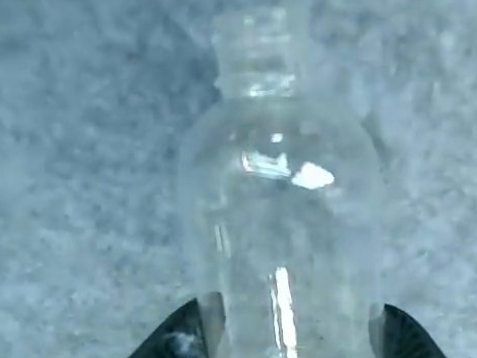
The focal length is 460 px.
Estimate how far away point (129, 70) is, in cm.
10.6
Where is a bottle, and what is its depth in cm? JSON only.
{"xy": [281, 165], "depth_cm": 10.6}
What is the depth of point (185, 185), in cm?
11.5
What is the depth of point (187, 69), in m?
0.105
